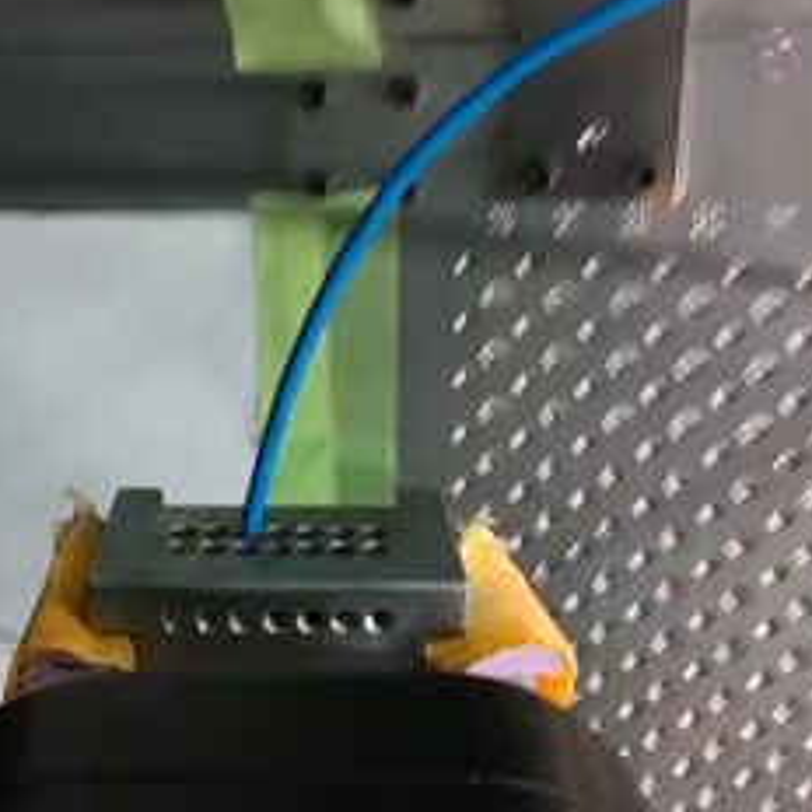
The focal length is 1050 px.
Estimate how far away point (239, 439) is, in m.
0.396
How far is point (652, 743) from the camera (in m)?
0.379
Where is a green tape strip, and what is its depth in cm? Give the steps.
Location: (302, 26)
Endpoints: (229, 21), (376, 21)
Size in pixels = 376 - 229 = 147 px
True size ~ 4.9 cm
Depth = focal length * true size / size in pixels = 1050 * 4.9 / 147 = 35.0 cm
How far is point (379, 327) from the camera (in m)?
0.362
